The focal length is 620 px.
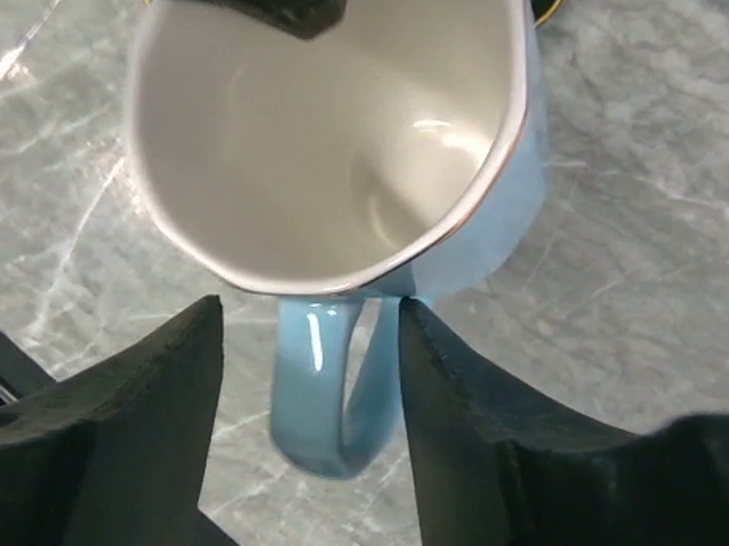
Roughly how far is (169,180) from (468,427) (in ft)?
0.268

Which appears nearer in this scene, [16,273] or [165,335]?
[165,335]

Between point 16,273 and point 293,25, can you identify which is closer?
point 293,25

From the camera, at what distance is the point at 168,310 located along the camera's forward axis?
1.040 ft

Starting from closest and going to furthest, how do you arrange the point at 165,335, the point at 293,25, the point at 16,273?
the point at 165,335, the point at 293,25, the point at 16,273

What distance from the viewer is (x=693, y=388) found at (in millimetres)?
309

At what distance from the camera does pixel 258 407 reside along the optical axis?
32.2 centimetres

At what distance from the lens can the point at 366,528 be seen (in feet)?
1.077

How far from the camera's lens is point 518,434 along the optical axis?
0.071 m

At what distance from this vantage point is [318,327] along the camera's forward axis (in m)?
0.114

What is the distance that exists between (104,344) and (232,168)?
21.9 cm

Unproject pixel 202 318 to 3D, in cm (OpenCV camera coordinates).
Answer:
(-3.3, 0.9, 12.5)

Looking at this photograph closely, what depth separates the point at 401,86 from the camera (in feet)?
0.516

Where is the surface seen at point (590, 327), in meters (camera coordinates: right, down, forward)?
(0.110, 0.026, 0.307)

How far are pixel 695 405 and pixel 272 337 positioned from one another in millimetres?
210

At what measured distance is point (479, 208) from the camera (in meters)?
0.102

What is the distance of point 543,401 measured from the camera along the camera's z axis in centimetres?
8.9

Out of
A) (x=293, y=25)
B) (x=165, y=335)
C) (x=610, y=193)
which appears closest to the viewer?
(x=165, y=335)

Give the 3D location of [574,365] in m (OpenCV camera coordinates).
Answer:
(0.103, 0.045, 0.310)

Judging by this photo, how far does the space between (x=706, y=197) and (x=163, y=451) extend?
0.285 metres

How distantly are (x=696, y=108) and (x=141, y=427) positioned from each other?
29.4 cm

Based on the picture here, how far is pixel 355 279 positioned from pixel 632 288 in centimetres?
23.9

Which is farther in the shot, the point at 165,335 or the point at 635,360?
the point at 635,360
